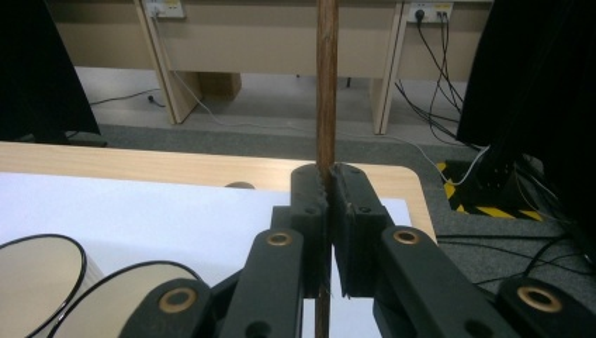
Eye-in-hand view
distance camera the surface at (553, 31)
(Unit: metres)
Approx. 0.953 metres
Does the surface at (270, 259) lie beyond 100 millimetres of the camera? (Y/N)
N
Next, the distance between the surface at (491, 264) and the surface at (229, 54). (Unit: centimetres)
Approx. 146.2 centimetres
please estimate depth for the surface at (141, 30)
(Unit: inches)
Approx. 59.6 inches
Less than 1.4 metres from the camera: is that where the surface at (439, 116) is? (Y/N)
N
